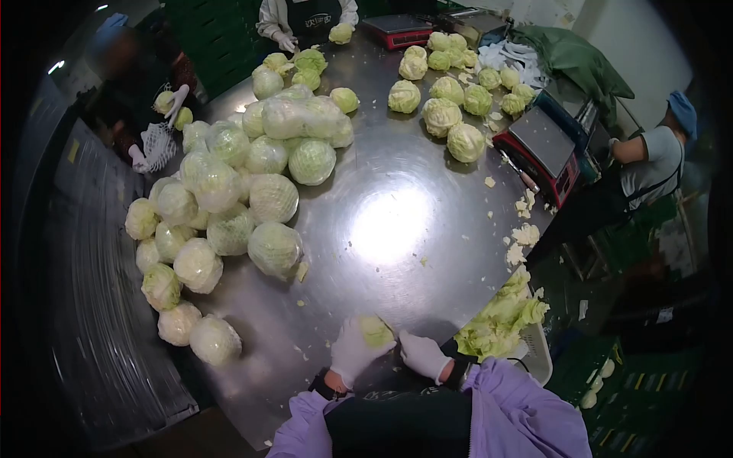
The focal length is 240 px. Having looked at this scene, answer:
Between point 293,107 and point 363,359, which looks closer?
point 363,359

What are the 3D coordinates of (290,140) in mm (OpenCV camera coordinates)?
(-207, -224, 562)

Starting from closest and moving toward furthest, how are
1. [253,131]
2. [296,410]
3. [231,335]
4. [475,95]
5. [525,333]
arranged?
[296,410] → [231,335] → [253,131] → [475,95] → [525,333]

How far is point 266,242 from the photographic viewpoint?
46.5 centimetres

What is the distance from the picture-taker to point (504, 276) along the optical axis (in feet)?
1.819

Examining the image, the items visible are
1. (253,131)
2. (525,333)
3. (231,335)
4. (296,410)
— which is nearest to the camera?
(296,410)

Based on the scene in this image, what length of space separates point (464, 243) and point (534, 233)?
0.818ft

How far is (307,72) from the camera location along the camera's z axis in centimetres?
69.5

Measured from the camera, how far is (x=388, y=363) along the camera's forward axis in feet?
1.607

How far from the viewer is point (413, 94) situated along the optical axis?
0.652 m

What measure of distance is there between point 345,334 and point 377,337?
6.2 centimetres

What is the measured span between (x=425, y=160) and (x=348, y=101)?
0.994 ft

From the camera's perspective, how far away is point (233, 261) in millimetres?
565

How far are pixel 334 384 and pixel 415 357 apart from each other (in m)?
0.158

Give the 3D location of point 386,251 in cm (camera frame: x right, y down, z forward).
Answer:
(4.1, 6.3, 57.9)

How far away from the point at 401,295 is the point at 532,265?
129.8 cm

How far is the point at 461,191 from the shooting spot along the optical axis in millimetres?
636

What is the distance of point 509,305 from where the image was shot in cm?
71.2

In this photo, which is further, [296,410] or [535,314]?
[535,314]

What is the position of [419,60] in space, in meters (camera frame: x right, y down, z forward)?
(0.192, -0.633, 0.722)

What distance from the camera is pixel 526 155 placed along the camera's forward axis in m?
0.608

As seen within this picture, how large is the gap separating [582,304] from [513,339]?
3.749 feet
